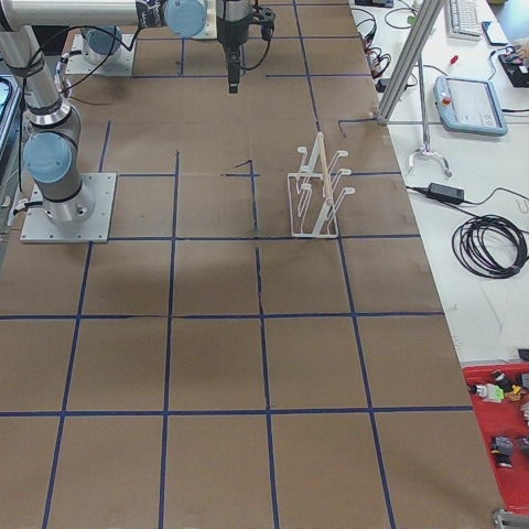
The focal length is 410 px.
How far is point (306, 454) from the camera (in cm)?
89.8
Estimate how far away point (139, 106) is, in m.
1.458
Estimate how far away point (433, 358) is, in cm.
100.1
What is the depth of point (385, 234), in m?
1.182
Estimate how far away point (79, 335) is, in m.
1.039
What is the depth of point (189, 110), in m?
1.447
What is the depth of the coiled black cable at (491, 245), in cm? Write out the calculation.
Endpoints: (466, 220), (516, 270)
Physical span ≈ 20.3 cm
Span in the image = √((516 - 466)² + (270 - 220)²) = 71 px
Depth = focal length × physical span / span in the image = 410 × 20.3 / 71 = 117.2 cm
